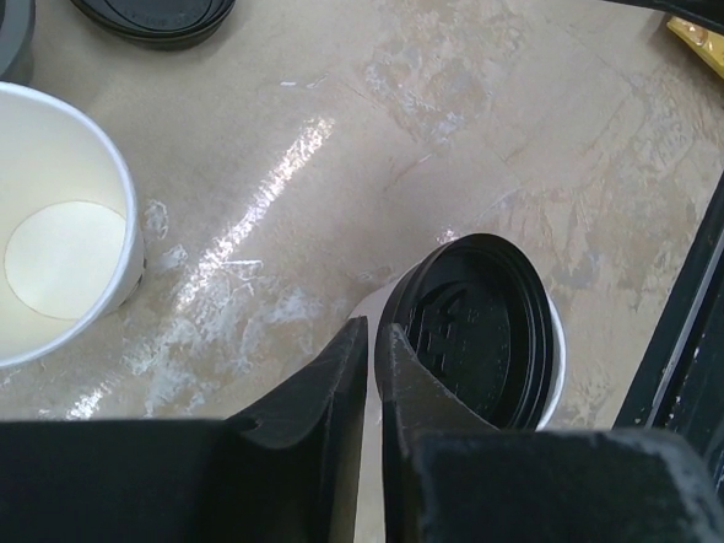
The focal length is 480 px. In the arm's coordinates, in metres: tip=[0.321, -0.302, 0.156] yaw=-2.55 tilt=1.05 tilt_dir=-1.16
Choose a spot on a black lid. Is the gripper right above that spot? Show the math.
Black lid: pixel (165, 1)
Where the gripper would land: (311, 334)
Offset right in the image ~ -0.090 m
Offset up in the image ~ 0.181 m
Image right, in the arm's axes = (cos(yaw), sin(yaw)) = (cos(-2.55), sin(-2.55)) = (-0.830, -0.558)
Image up, in the arm's axes = (-sin(yaw), cos(yaw)) = (0.558, -0.830)
Move = offset right * image right + offset up * image up = -0.090 * (-0.830, -0.558) + 0.181 * (0.558, -0.830) = (0.176, -0.100) m
New position = tip + move = (0.321, -0.302) + (0.176, -0.100) = (0.497, -0.402) m
Length of the move = sqrt(0.176**2 + (-0.100)**2) = 0.202 m
Lined up (within 0.02 m)? 0.202 >= 0.02, so no
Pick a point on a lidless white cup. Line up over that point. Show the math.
Lidless white cup: pixel (71, 245)
Where the gripper would land: (311, 334)
Offset right in the image ~ -0.125 m
Offset up in the image ~ 0.044 m
Image right, in the arm's axes = (cos(yaw), sin(yaw)) = (cos(-2.55), sin(-2.55)) = (-0.830, -0.558)
Image up, in the arm's axes = (-sin(yaw), cos(yaw)) = (0.558, -0.830)
Move = offset right * image right + offset up * image up = -0.125 * (-0.830, -0.558) + 0.044 * (0.558, -0.830) = (0.128, 0.033) m
New position = tip + move = (0.321, -0.302) + (0.128, 0.033) = (0.449, -0.269) m
Length of the move = sqrt(0.128**2 + 0.033**2) = 0.132 m
Already lined up (within 0.02 m)? 0.132 >= 0.02, so no
